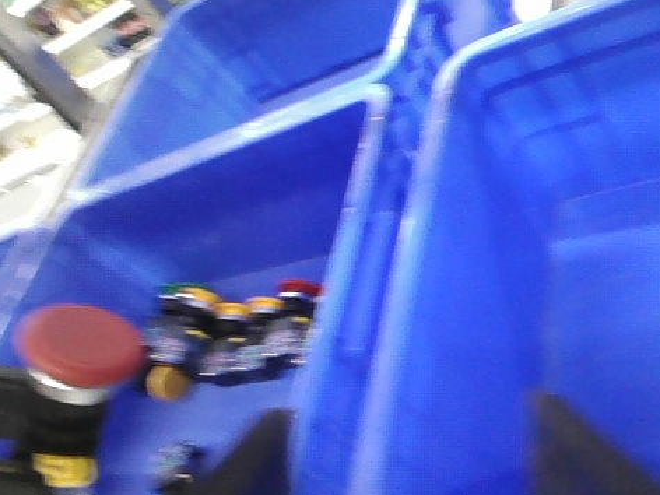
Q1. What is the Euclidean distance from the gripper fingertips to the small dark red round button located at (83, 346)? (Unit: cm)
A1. ~22.3 cm

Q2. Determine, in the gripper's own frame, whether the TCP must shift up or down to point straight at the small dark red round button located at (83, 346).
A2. down

